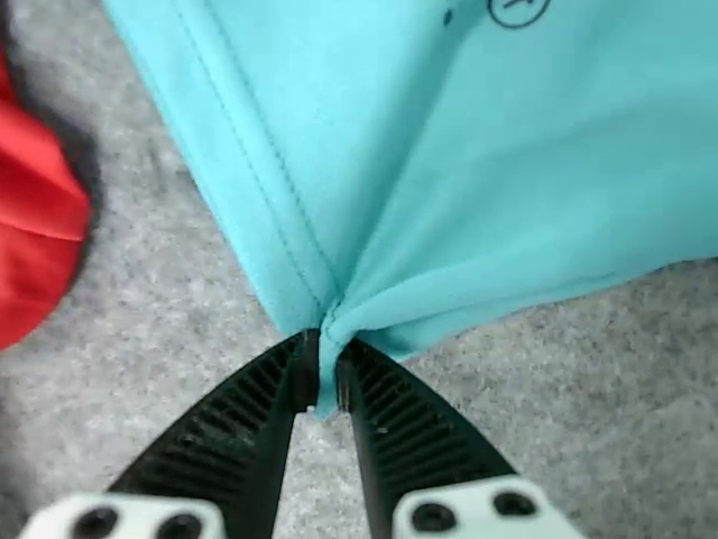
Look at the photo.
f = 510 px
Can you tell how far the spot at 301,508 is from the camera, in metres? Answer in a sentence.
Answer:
From where the picture was taken, the spot at 301,508 is about 0.152 m away.
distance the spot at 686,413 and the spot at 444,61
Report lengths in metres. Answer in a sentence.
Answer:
The distance from the spot at 686,413 to the spot at 444,61 is 0.109 m.
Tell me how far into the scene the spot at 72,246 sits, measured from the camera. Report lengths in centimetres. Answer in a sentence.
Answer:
From the viewpoint of this photo, the spot at 72,246 is 13.3 cm away.
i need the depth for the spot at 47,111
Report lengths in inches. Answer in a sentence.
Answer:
The spot at 47,111 appears at a camera distance of 4.9 in.
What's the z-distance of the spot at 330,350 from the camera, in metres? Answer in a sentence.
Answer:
The distance between the lens and the spot at 330,350 is 0.121 m.
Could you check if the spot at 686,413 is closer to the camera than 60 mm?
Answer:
nope
